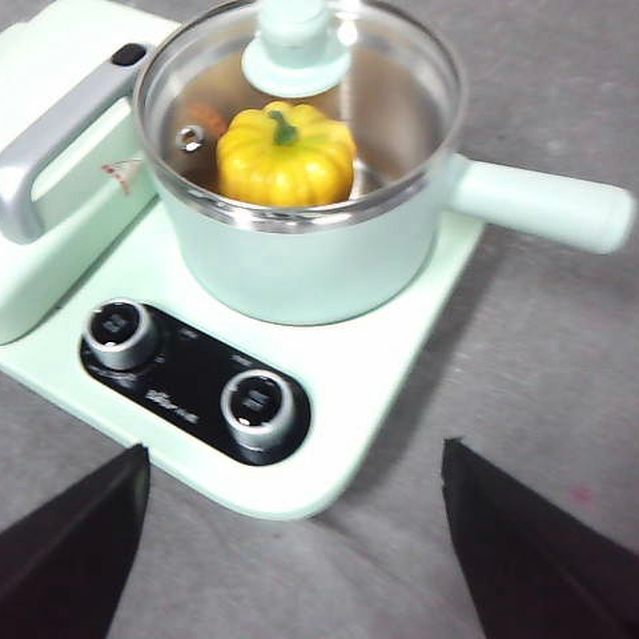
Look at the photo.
**Question:** The pumpkin: still ahead of the fingertips after they advance 40 centimeters in the direction they face? True or false?
**Answer:** False

**Question:** The small steamer — how far ahead of the fingertips along the approach axis? Answer in cm.
**Answer:** 16.1

**Question:** What planar move lines the claw up with the pumpkin, no forward motion? Answer in cm. Use signs: + is left and up.
**Answer:** [0.4, 3.8]

**Question:** State the lateral offset of the small steamer with respect to the gripper tips. Answer in cm. Positive means left.
**Answer:** -0.7

